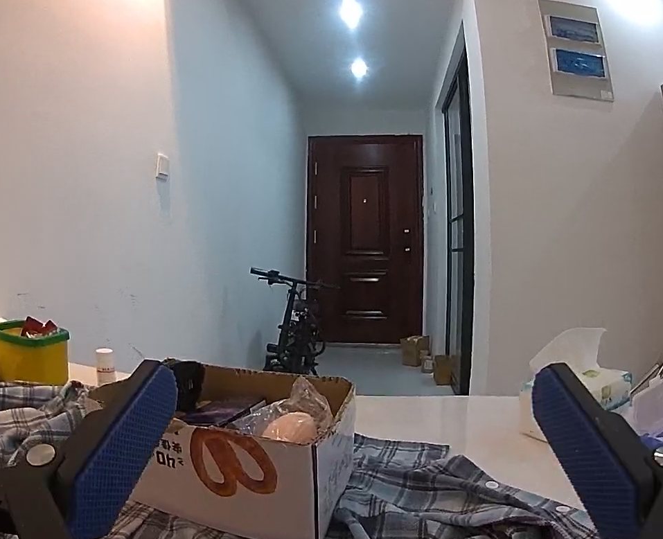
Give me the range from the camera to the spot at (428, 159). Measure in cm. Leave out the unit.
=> 405.1
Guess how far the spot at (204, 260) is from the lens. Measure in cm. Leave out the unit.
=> 193.9
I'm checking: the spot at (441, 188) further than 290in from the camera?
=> No
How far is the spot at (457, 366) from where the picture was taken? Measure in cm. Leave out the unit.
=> 284.4
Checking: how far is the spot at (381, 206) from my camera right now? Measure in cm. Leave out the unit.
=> 427.8
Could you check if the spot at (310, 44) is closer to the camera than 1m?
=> No
